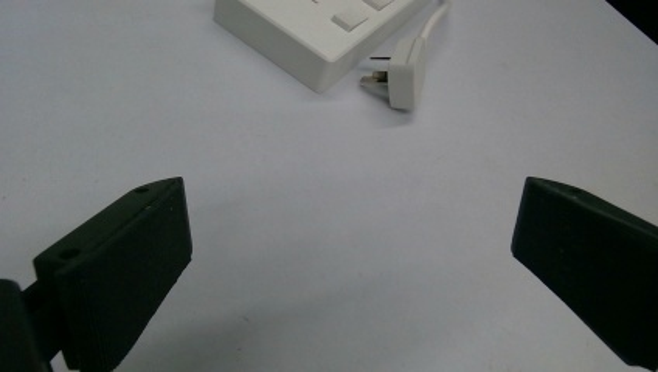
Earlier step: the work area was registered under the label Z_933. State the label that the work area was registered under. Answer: Z_933
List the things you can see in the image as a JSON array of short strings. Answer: ["two dark gripper fingers", "white plug with a cord", "white boxy object", "pale surface"]
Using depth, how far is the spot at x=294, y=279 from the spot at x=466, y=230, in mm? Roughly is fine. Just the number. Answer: 100
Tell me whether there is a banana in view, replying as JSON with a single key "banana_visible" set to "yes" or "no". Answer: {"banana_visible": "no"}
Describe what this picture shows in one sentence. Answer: Two dark gripper fingers reach in over a pale, plain surface, with a white plug on a cord and part of a white boxy object beyond them.
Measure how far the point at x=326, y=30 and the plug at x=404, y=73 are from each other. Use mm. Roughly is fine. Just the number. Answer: 54
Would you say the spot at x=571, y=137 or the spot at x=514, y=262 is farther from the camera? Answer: spot at x=571, y=137
